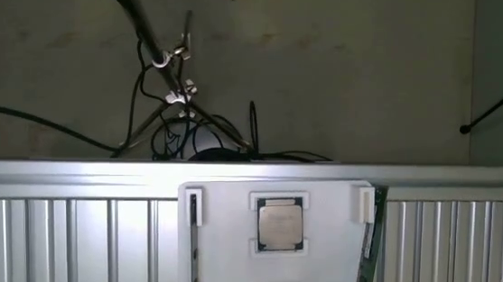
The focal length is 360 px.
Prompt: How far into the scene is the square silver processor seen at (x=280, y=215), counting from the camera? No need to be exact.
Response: Somewhere near 14 inches.

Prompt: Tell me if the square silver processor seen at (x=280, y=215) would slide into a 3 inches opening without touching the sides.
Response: yes

